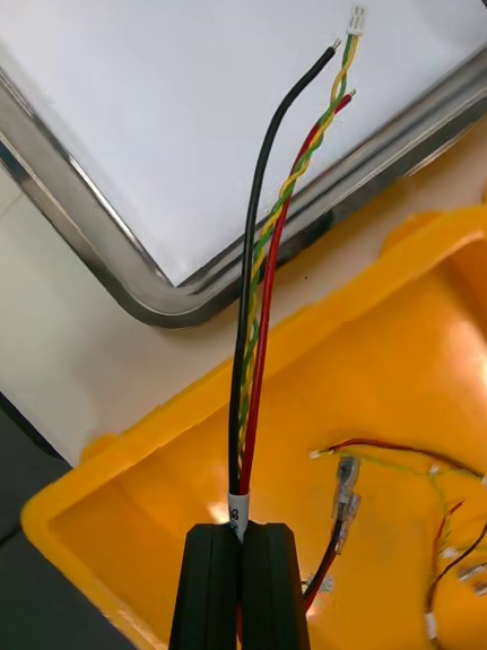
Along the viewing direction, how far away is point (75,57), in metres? Maybe 0.236 m.
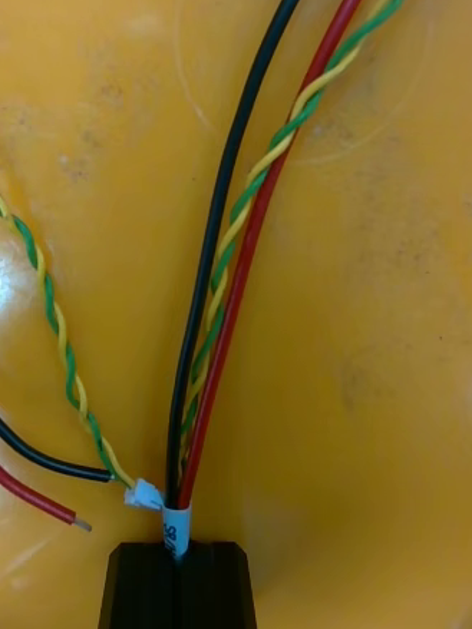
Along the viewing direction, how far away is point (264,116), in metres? Maybe 0.071 m.
